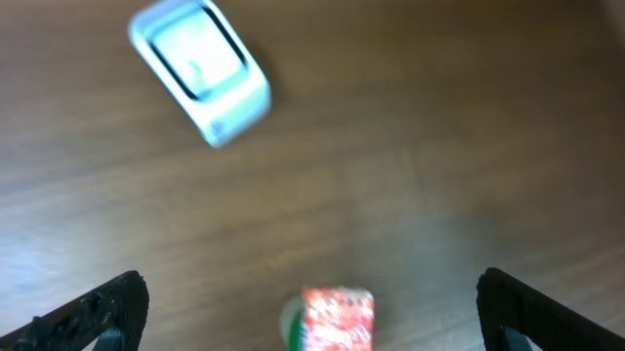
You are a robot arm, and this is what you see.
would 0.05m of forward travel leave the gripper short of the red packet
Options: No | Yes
Yes
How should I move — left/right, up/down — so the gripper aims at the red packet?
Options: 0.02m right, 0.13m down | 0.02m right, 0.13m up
0.02m right, 0.13m down
